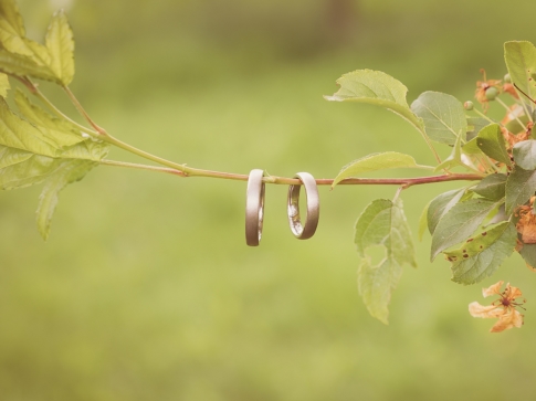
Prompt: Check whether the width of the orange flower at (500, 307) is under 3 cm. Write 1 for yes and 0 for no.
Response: 1

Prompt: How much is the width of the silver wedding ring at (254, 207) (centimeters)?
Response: That'd be about 0.5 cm.

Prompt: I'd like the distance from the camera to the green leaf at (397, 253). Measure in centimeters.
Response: That's 25.8 cm.

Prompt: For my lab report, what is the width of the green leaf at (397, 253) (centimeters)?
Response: 1.6 cm, roughly.

